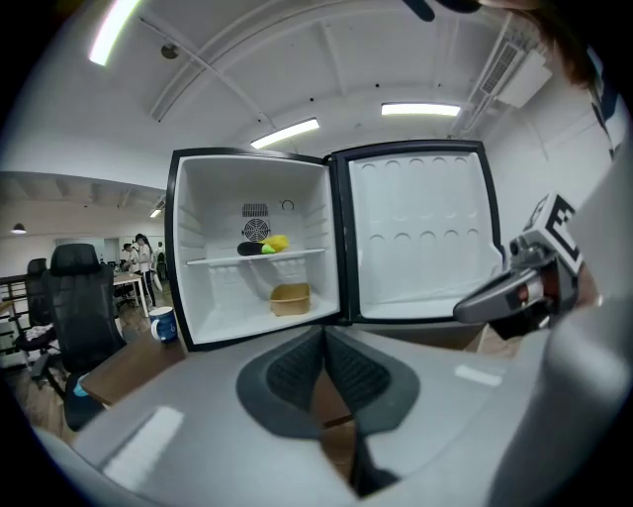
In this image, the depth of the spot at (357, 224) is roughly 0.348 m.
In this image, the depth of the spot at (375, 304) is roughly 0.355 m.
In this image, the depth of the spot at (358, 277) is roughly 0.361 m.
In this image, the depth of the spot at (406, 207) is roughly 0.320 m.
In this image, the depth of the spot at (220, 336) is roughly 0.288 m.
